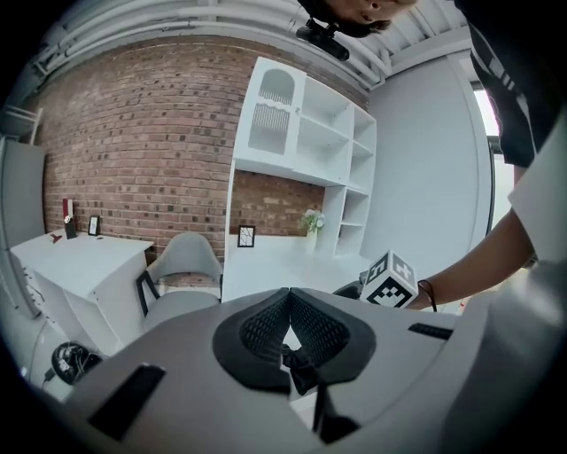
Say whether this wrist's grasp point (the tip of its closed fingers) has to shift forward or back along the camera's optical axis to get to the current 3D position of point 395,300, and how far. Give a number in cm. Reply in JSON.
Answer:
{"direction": "forward", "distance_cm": 3.6}

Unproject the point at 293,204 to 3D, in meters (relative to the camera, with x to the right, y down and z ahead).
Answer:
(0.058, -0.164, 1.038)

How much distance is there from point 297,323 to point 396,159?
1479 millimetres

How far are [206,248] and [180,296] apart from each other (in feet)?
1.181

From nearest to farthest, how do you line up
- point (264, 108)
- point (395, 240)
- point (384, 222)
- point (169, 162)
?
point (264, 108), point (169, 162), point (395, 240), point (384, 222)

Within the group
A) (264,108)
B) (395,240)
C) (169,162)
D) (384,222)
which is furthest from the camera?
(384,222)

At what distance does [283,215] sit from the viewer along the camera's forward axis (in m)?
1.026

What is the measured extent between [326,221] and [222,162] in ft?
2.765

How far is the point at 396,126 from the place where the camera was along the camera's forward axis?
890mm

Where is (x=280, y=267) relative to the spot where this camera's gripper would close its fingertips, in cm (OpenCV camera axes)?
(-3.9, 16.6, 57.0)

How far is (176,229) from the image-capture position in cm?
75.4

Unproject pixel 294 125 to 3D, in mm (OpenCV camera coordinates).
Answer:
(42, -511, 594)

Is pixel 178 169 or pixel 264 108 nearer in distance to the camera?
pixel 264 108

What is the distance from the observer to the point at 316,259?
0.846 meters

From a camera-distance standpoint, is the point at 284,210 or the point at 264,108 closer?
the point at 264,108

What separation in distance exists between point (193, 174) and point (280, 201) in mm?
627

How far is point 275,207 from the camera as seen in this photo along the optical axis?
989 millimetres

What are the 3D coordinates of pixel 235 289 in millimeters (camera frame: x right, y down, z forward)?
(-189, 237, 451)

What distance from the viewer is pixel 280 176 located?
2.890 ft

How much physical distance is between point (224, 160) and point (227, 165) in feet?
0.130

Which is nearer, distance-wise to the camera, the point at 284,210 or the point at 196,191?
the point at 196,191

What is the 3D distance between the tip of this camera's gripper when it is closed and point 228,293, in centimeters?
42.1

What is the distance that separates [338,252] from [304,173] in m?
0.684

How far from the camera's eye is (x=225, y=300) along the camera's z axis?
1.269ft

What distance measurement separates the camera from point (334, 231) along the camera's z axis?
35.65 inches

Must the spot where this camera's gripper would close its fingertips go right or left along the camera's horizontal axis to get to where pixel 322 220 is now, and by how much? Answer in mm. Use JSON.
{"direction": "right", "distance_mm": 215}

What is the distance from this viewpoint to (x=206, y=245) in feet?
2.655
